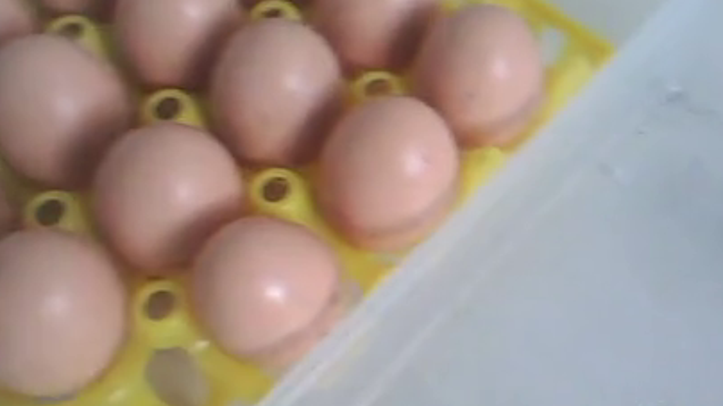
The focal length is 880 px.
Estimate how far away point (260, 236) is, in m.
0.241
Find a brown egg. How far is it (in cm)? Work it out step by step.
Location: (45, 297)
Edge pixels: (43, 229), (43, 396)
Apparent size = 396 - 229 = 167 px
True size ≈ 4.6 cm
Distance = focal length × true size / apparent size = 880 × 4.6 / 167 = 24.2 cm
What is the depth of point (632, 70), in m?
0.293
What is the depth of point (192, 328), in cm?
25.7
